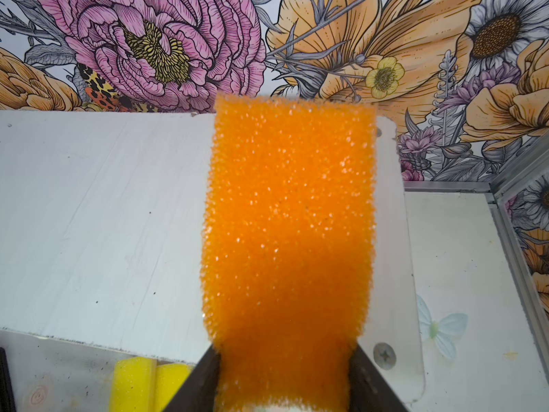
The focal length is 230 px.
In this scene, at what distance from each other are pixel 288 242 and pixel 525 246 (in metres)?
0.694

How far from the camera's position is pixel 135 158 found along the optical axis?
8.77 inches

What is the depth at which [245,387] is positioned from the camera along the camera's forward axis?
0.076 metres

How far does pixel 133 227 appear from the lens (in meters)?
0.187

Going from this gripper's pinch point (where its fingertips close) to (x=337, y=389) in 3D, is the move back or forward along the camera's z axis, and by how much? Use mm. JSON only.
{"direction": "back", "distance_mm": 17}

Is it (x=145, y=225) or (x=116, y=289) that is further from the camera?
(x=145, y=225)

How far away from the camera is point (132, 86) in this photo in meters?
0.467

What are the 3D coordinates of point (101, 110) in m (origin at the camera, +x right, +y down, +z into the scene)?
(-0.373, -0.192, 0.528)

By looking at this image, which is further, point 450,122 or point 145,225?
point 450,122

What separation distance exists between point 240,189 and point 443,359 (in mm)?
508

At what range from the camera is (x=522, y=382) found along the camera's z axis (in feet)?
1.171

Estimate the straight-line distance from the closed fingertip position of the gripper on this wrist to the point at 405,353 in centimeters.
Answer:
7.9

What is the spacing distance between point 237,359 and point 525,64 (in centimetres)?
53.4

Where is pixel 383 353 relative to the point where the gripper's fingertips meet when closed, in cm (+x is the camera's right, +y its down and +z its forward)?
(5.8, 2.2, 3.1)

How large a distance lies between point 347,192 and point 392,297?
0.284 feet

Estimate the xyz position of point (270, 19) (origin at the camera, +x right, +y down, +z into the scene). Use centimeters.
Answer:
(-0.5, -25.0, 34.5)

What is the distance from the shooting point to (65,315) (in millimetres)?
159

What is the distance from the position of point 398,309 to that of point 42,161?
334mm

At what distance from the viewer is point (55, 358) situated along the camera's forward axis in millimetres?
480

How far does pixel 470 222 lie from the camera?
0.497 metres

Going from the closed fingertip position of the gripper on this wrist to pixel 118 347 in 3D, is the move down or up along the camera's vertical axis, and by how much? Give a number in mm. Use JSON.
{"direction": "down", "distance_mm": 28}

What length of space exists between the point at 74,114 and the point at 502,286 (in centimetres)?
73.1

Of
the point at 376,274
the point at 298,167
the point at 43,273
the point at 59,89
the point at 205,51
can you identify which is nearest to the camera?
the point at 298,167

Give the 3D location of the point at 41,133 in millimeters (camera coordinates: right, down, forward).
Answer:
(-246, -72, 259)

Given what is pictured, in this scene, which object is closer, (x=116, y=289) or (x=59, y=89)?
(x=116, y=289)

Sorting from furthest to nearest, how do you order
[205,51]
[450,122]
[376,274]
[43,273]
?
[450,122] → [205,51] → [43,273] → [376,274]

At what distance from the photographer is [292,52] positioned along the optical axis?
1.230 feet
